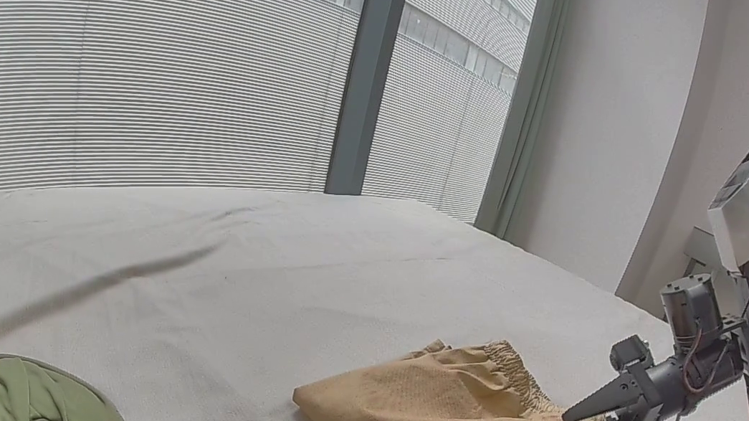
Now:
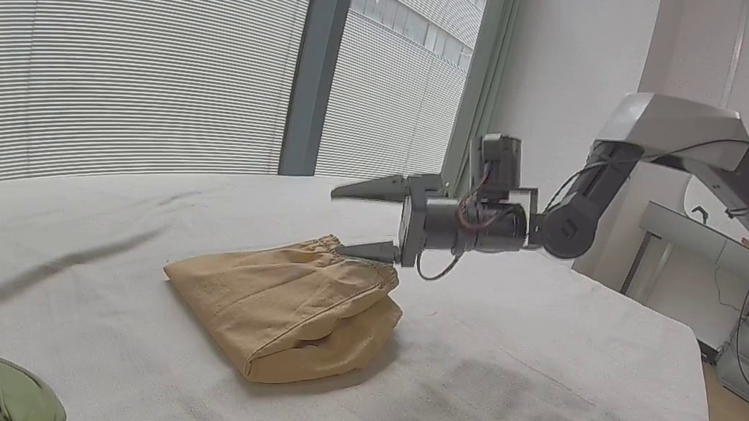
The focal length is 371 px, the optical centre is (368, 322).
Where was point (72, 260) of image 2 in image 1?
[130, 272]
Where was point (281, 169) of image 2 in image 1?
[327, 188]
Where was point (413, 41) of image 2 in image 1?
[454, 61]
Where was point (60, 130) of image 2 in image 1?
[114, 141]
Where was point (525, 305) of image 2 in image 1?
[576, 335]
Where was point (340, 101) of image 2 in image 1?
[388, 122]
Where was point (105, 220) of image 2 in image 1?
[160, 233]
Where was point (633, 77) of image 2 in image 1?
[678, 103]
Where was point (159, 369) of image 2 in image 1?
[222, 389]
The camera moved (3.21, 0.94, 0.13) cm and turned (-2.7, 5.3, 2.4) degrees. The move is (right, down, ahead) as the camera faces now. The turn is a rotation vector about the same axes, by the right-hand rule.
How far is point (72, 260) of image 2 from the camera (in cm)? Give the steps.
Same point in image 1: (130, 272)
Lens distortion: too large to triangulate
Depth by eye ~ 43.1 cm
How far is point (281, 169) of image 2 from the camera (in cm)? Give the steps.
Same point in image 1: (327, 188)
Lens distortion: too large to triangulate
Depth by eye ~ 147.3 cm
